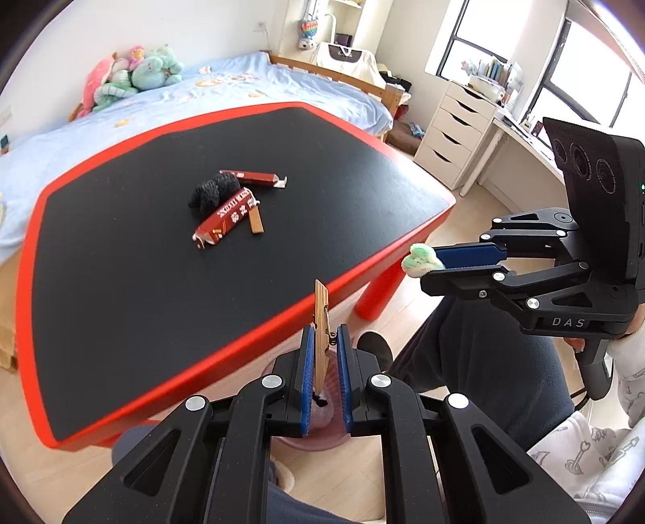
Does the camera see the pink bin at (319, 427) at a greater distance than the point at (229, 78)? (yes/no)

No.

distance from camera to the wooden clothespin at (321, 319) (centimetres)? Roughly is fine. Tell me briefly.

That's 13 centimeters.

Need depth of the point at (129, 161) from the camera. (in centimetres) Roughly is fine. Tell me briefly.

31 centimeters or so.

what depth is the point at (311, 446) at
(in centimetres) Roughly is fine. Tell me briefly.

Roughly 37 centimeters.

